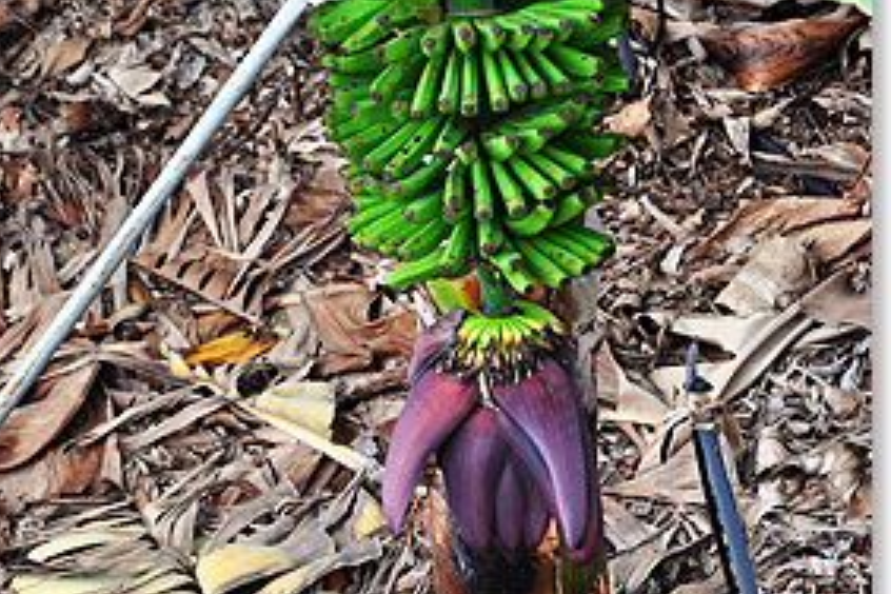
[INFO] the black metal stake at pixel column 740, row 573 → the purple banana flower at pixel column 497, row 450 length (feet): 2.9
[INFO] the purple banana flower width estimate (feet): 0.8
